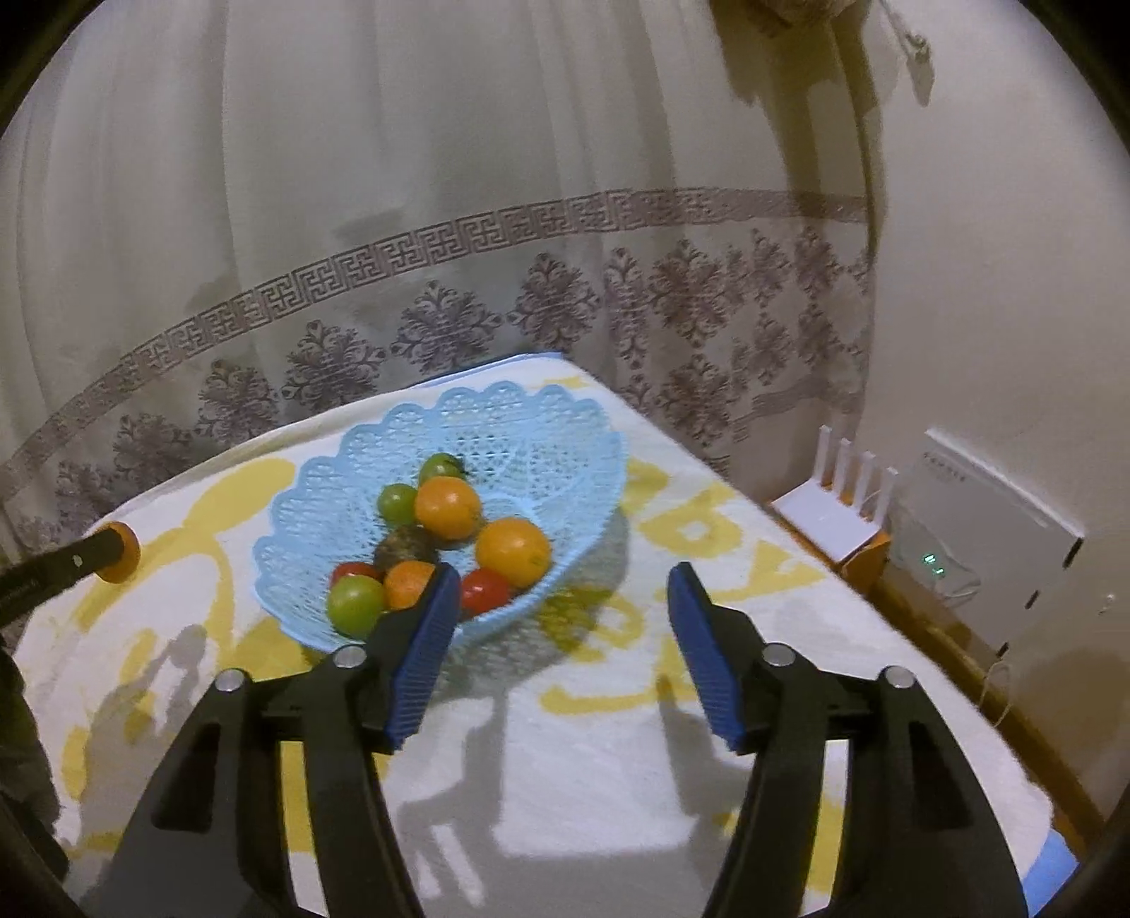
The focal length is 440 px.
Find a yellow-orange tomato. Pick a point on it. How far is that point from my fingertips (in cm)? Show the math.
Where the fingertips would meet: at (565, 583), depth ≈ 12.9 cm
Yellow-orange tomato: at (449, 508), depth ≈ 23.7 cm
Forward = object depth - fingertip depth = 23.7 - 12.9 = 10.8 cm
Right of the fingertips ≈ -6.4 cm
Down from the fingertips ≈ -1.2 cm
Straight-line distance = sqrt(forward^2 + right^2 + down^2) = sqrt(10.8^2 + (-6.4)^2 + (-1.2)^2) = 12.6 cm
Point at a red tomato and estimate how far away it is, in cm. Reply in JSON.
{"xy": [484, 587], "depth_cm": 18.3}
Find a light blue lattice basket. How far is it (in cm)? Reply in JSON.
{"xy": [543, 457], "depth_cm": 28.1}
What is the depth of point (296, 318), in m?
0.436
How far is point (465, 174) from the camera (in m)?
0.433
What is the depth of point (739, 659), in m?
0.074
